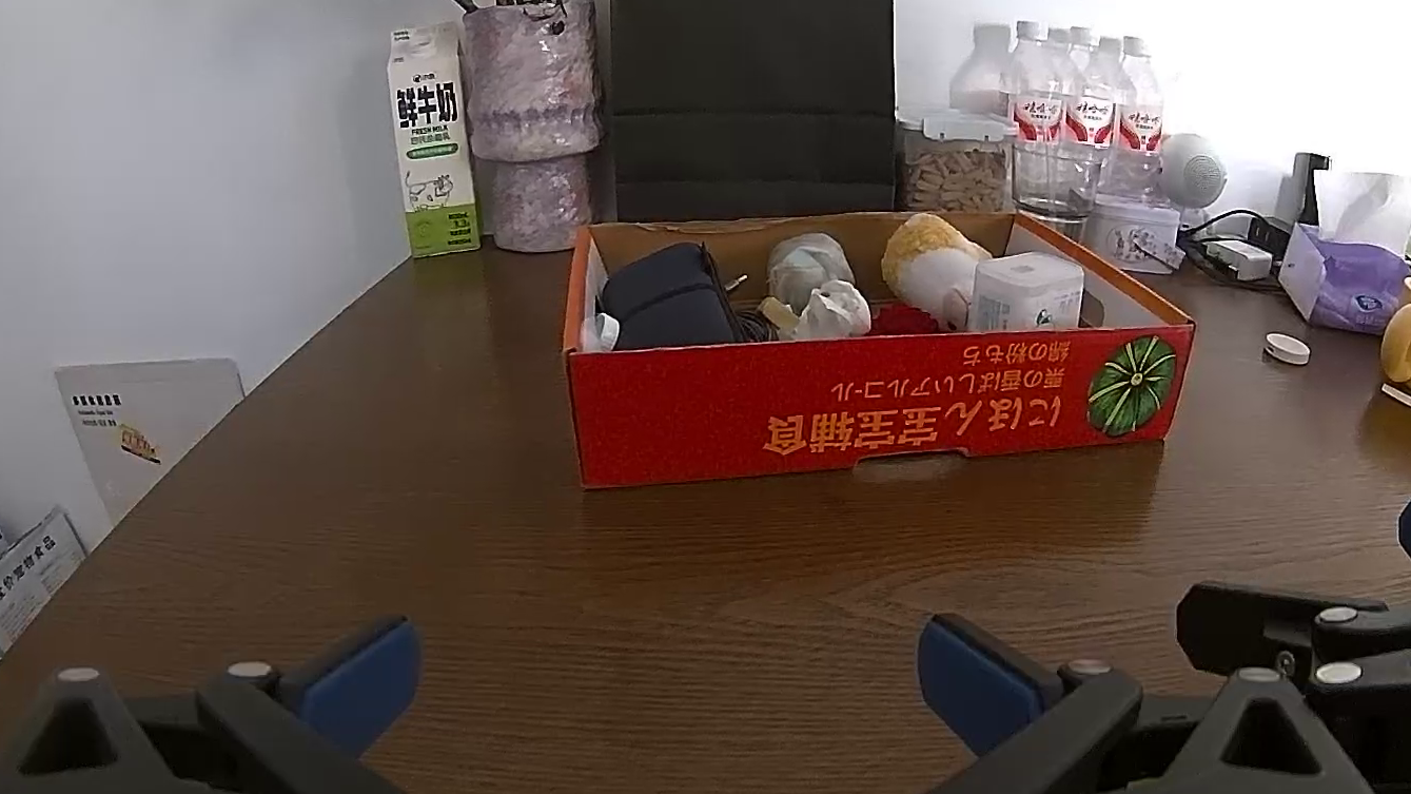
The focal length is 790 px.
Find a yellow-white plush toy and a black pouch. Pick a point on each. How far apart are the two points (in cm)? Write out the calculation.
Yellow-white plush toy: pixel (932, 262), depth ≈ 46.3 cm
Black pouch: pixel (668, 299), depth ≈ 42.9 cm
Gap across the image ≈ 16.7 cm
Depth gap = 46.3 − 42.9 = 3.4 cm
Total distance = √(gap across the image² + depth gap²) = √(16.7² + 3.4²) = 17.0 cm
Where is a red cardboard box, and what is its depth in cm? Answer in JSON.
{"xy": [686, 413], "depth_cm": 35.3}
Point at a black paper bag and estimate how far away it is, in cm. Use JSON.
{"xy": [750, 14], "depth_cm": 62.2}
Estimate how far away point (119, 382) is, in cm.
100.4
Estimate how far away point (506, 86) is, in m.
0.655
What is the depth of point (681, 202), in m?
0.703
